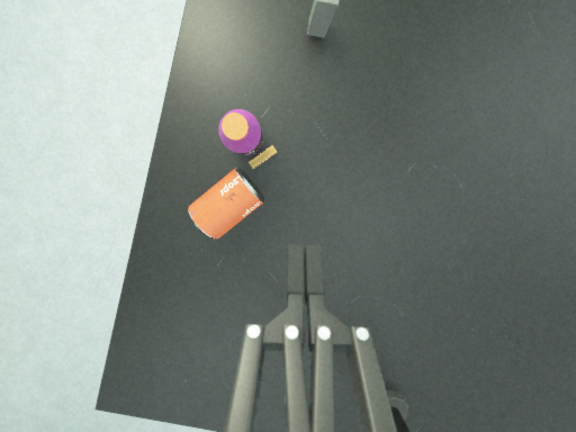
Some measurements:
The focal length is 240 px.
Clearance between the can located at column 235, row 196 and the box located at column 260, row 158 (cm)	1.5
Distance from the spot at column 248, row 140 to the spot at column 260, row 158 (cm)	11.3
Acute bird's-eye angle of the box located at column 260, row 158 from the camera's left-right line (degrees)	34
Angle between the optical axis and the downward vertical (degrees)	13
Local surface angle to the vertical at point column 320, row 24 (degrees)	0
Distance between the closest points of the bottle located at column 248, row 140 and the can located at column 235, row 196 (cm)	2.3
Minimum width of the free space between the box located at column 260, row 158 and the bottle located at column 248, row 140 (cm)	0.6
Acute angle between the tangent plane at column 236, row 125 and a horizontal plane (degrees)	0
